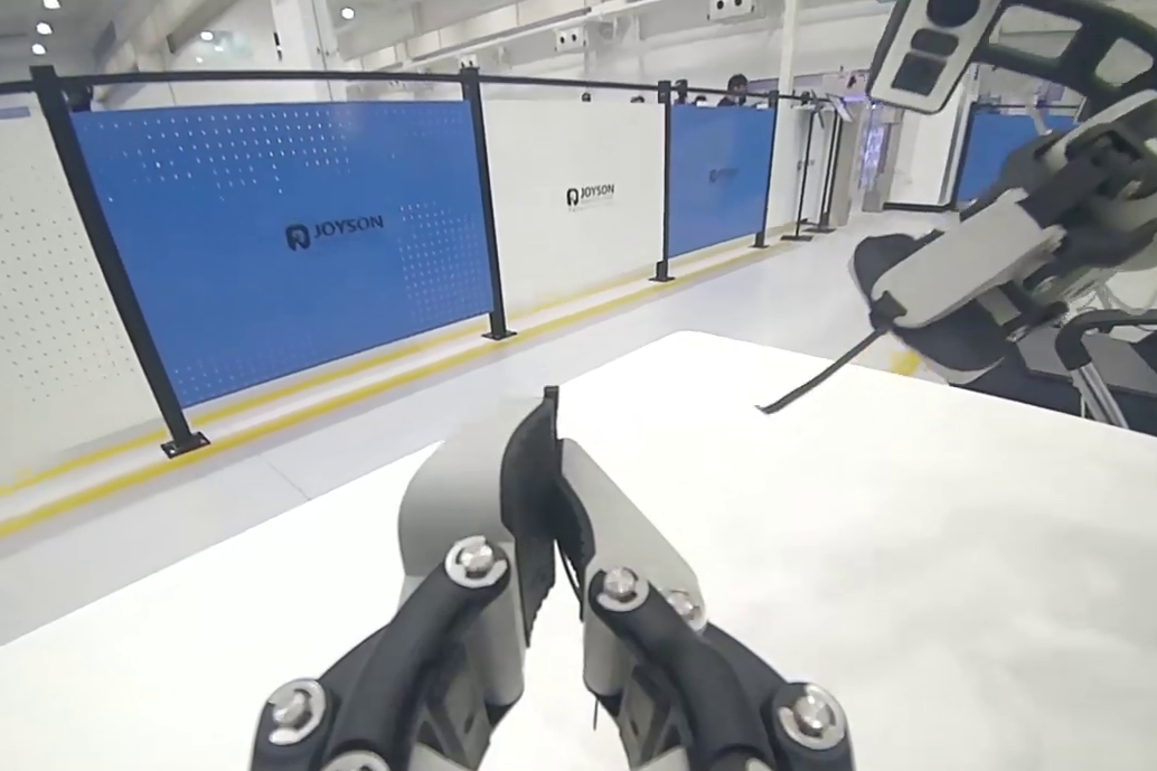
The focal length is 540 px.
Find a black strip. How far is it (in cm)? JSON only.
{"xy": [43, 77], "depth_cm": 135.5}
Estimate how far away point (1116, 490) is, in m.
0.383
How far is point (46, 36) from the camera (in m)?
4.838
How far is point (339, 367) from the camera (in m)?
2.338
